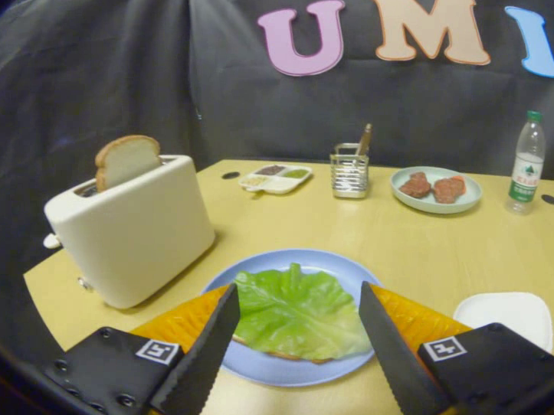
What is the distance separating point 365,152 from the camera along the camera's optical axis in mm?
507

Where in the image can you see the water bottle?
(526, 163)

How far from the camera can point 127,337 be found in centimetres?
7.3

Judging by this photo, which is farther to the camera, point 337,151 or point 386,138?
point 386,138

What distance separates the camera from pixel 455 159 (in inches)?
25.82

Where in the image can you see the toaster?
[135,232]

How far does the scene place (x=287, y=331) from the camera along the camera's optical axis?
0.228 metres

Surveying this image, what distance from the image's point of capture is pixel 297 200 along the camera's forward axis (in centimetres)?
58.0

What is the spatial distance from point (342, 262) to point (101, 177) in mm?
327

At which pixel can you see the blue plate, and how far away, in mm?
(277, 370), 195 mm

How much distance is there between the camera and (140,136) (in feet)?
0.941

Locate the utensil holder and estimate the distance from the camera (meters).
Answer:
[349, 174], 0.536 meters

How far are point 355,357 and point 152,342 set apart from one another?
0.197 m

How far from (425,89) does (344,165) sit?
0.434m

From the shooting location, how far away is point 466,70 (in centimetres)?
49.1

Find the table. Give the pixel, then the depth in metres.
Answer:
(407,251), 0.345 metres

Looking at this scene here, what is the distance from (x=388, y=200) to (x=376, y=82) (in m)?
0.467

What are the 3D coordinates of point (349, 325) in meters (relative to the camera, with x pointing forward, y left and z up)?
(0.217, -0.068, -0.137)

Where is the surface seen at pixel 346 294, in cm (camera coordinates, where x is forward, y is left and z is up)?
(26.3, -7.6, -11.5)

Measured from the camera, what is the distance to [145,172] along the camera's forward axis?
30.5cm

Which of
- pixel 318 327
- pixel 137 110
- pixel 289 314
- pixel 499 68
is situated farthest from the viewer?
pixel 137 110

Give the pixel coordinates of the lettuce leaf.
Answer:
[296,312]
